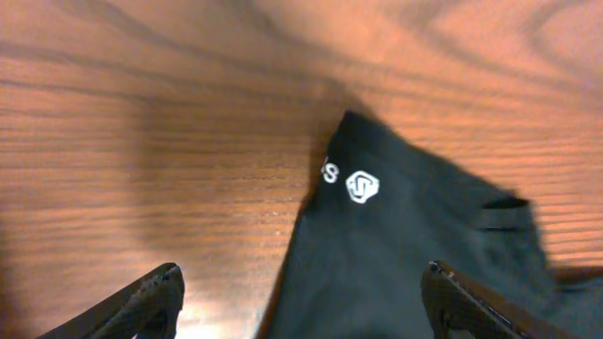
The black garment at (436,216): left or right of the hand?
Right
please estimate depth for the black garment at (436,216)
A rough figure will do. Write numbers in words.
Nineteen centimetres
